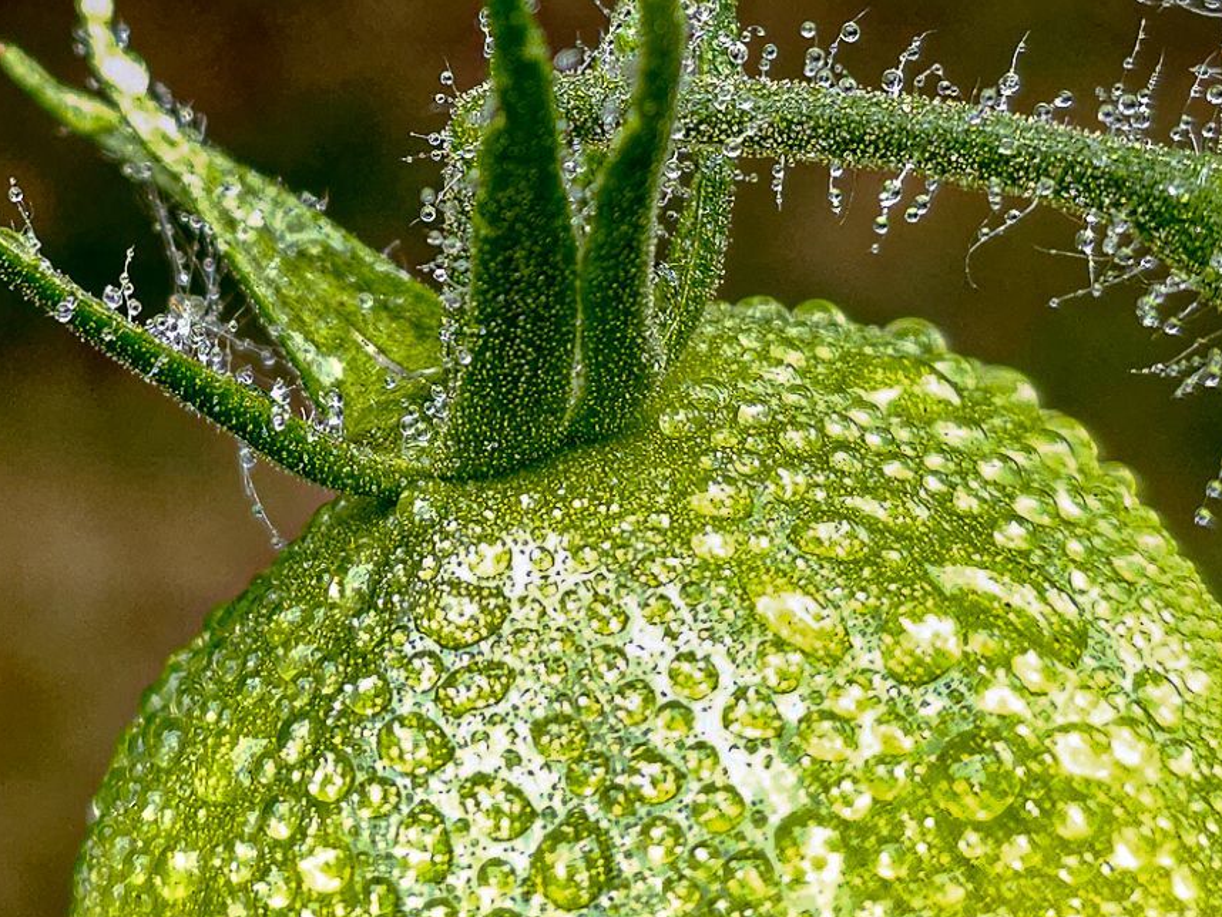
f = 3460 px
Looking through the camera, the tomato calyx at [510, 200] is about 77 millimeters away.
